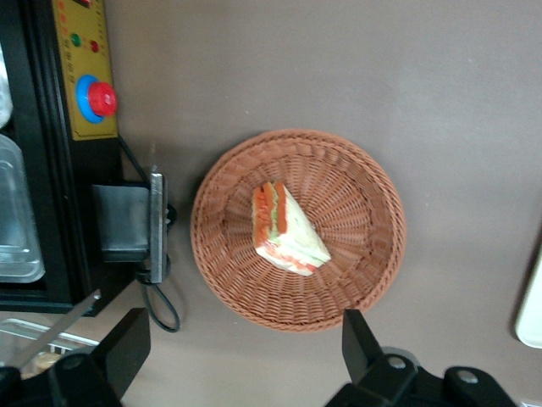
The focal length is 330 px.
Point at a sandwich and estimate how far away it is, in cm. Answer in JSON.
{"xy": [286, 230], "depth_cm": 37.3}
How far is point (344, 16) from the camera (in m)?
0.429
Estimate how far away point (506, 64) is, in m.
0.425
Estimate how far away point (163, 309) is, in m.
0.566
